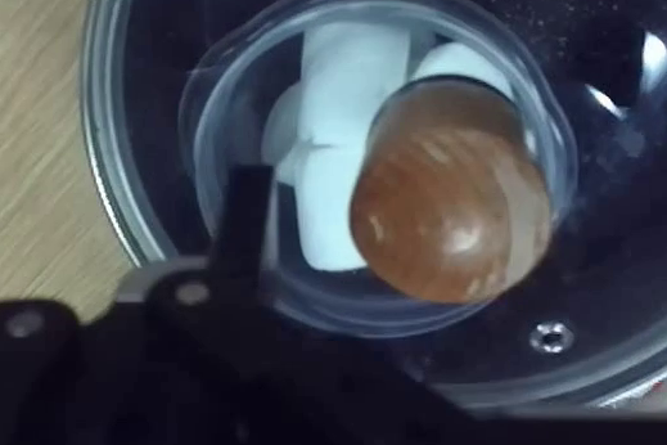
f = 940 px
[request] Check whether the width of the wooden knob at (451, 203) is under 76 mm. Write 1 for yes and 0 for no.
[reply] 1
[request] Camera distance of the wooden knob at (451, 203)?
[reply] About 5.9 in
